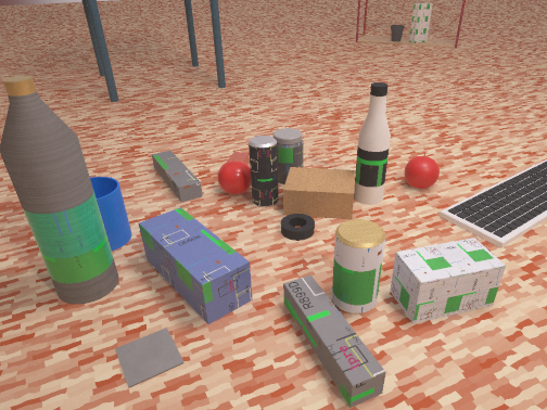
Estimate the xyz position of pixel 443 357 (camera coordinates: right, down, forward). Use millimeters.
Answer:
(215, 193, 523)

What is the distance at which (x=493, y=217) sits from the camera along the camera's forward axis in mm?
768

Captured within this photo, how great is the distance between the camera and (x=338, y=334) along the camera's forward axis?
1.678ft

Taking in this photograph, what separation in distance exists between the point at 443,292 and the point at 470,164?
553mm

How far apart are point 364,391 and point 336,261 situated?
169 millimetres

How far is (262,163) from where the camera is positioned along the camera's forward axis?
31.68 inches

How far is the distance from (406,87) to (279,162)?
894 millimetres

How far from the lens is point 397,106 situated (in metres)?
1.387

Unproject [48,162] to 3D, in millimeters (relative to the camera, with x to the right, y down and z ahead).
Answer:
(-268, -51, 528)

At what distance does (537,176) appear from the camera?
35.57 inches

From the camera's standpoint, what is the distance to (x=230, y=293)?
0.591 meters

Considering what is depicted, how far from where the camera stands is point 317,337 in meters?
0.518

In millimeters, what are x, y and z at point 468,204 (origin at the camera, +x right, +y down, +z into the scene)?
(377, -1, 811)

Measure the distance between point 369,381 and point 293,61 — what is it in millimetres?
1748

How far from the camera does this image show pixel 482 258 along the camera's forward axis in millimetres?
574

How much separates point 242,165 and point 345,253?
395mm

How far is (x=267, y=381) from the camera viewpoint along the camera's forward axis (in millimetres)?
505
